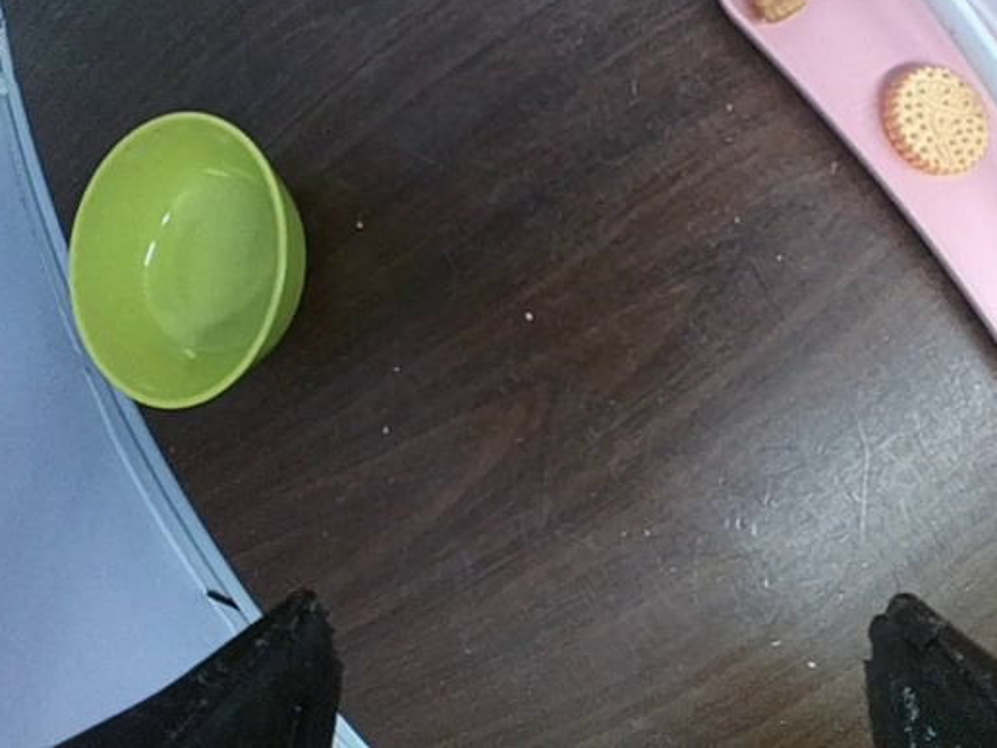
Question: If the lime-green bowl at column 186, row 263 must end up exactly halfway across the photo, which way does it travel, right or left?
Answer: right

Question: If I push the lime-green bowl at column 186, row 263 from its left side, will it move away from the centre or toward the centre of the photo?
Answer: toward the centre

